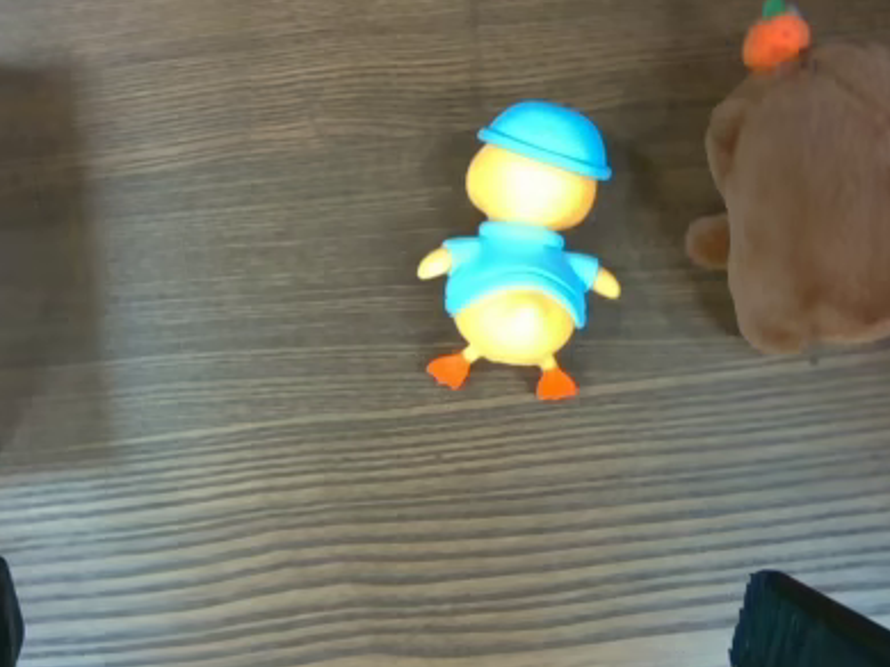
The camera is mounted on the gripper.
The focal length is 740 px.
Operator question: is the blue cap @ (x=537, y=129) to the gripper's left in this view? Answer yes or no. no
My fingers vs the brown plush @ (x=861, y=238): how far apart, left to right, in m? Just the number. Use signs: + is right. +0.154
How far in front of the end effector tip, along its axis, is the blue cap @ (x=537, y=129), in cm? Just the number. 21.3
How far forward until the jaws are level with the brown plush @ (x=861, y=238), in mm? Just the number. 161
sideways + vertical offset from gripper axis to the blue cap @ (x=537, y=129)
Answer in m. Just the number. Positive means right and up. [+0.054, +0.022]
